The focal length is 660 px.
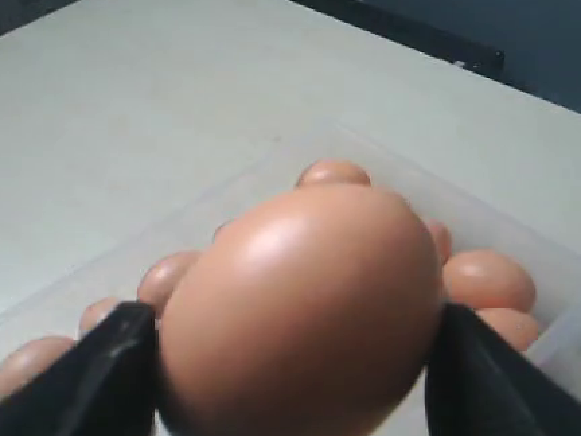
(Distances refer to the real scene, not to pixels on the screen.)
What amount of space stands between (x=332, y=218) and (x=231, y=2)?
0.760 meters

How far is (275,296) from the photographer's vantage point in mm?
98

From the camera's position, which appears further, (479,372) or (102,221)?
(102,221)

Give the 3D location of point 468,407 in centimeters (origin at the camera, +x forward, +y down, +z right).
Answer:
(10.5, 2.9, 2.7)

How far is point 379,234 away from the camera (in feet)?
0.344

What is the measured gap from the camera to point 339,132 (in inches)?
20.69

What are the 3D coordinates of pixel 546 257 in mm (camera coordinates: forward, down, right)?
(411, 24, 158)

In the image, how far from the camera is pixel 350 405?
8.4 cm

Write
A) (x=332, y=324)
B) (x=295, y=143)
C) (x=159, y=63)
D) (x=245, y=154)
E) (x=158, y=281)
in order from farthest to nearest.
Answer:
(x=159, y=63) > (x=245, y=154) > (x=295, y=143) > (x=158, y=281) > (x=332, y=324)

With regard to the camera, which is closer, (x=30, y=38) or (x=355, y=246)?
(x=355, y=246)

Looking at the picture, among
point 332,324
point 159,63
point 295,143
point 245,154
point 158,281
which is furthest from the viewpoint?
point 159,63

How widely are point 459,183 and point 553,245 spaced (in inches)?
5.86

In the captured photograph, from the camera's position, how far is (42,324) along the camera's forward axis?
434mm

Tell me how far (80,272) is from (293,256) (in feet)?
1.203

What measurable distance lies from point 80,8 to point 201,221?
479mm

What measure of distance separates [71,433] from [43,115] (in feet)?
2.123

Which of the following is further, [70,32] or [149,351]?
[70,32]

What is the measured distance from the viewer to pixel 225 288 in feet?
0.335

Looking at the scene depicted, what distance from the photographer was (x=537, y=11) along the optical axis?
33.43 inches

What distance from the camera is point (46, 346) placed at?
41.2 centimetres

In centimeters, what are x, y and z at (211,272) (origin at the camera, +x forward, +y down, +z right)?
(10.6, 0.9, -1.2)

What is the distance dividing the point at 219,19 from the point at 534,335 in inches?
21.58

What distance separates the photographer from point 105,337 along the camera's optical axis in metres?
0.105
